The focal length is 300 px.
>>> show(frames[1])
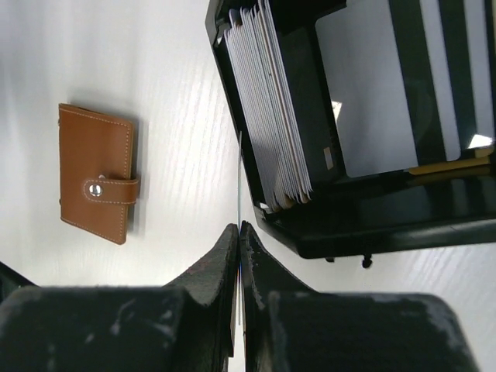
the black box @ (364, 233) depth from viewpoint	10.8 cm.
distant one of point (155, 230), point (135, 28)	Point (155, 230).
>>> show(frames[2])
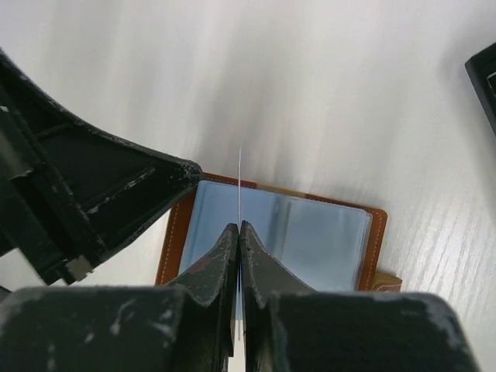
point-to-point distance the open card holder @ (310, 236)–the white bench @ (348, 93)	10.8 cm.
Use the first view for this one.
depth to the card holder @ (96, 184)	23.3 cm.
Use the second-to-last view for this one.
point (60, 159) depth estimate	26.2 cm.
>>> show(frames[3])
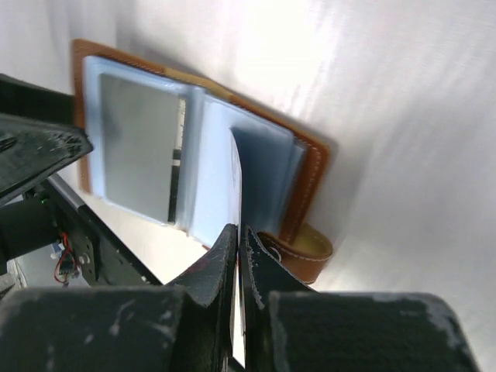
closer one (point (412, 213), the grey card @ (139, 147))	Point (412, 213).
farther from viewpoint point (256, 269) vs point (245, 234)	Point (245, 234).
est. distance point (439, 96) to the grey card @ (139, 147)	14.9 cm.
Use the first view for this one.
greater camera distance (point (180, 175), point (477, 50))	Point (180, 175).
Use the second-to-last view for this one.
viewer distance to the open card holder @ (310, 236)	21.1 cm.
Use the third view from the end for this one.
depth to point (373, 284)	19.0 cm.
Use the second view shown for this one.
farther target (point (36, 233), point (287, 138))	Point (287, 138).
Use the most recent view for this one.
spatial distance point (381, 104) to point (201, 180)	10.1 cm.
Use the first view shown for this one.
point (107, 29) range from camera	22.7 cm.
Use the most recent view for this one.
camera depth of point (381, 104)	10.8 cm.
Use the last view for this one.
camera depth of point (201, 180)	17.2 cm.
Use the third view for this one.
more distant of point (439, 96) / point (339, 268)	Point (339, 268).
